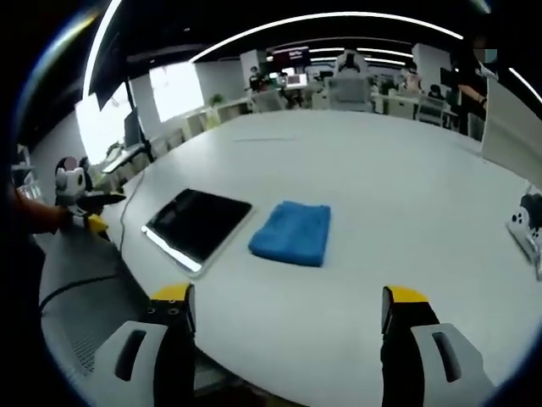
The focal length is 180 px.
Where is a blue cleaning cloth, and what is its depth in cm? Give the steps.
Position in the image: (292, 236)
Edges: (262, 227), (327, 237)
Size in the image = √((327 − 262)² + (237 − 227)²) = 66 px
Real size ≈ 9.2 cm
Depth = focal length × real size / size in the image = 180 × 9.2 / 66 = 25.1 cm
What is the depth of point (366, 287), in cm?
17.0
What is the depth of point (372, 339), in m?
0.123
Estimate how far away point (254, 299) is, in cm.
18.3
